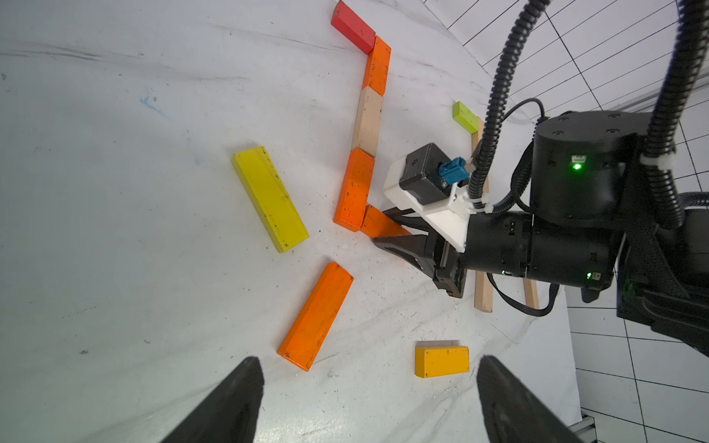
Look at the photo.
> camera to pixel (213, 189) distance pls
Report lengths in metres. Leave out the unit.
0.217
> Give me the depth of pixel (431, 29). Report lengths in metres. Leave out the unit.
0.478
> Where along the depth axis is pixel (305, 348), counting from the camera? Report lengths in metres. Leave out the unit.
0.224
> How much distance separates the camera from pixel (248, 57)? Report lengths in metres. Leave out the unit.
0.256
